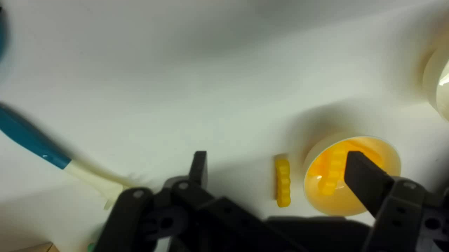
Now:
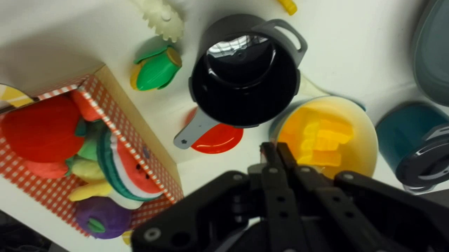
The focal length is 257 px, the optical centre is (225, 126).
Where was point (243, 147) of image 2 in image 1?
out of view
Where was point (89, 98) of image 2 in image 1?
out of view
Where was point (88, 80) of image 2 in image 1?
out of view
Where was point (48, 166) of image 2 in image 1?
out of view
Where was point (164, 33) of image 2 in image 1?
hidden
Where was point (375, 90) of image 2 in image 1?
out of view
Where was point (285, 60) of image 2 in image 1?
out of view
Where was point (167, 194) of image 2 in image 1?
out of view
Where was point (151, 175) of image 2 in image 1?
out of view
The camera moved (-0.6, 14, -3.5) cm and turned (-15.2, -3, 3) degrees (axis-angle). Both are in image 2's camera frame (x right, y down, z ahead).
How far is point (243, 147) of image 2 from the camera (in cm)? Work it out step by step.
In image 1: out of view, so can't triangulate
Depth ~ 46.5 cm
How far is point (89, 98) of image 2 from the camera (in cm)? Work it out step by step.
In image 1: out of view, so can't triangulate
Depth ~ 26.4 cm
